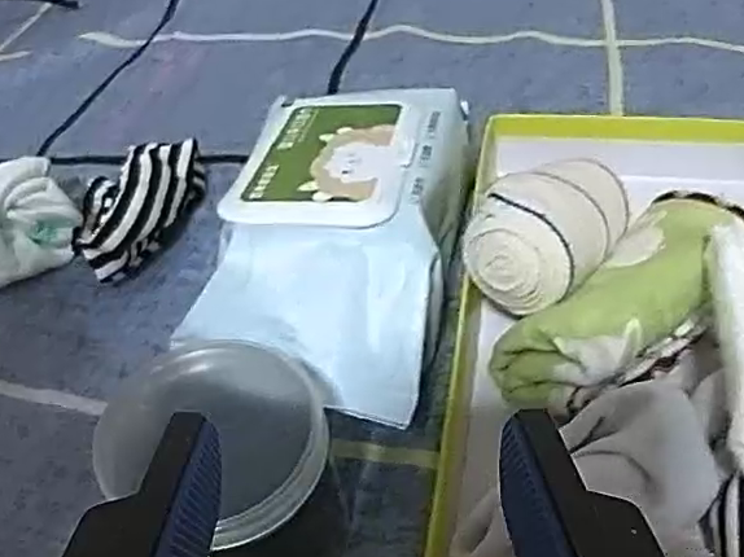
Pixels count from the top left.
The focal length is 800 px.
Tell me the width of the pale bundled towel @ x=547, y=226 in the real world. Roughly is fine. Best guess: 0.05 m.
Which of the pale bundled towel @ x=547, y=226 and the black-and-white striped cloth @ x=136, y=207 is at the greater distance from the camera? The black-and-white striped cloth is further away.
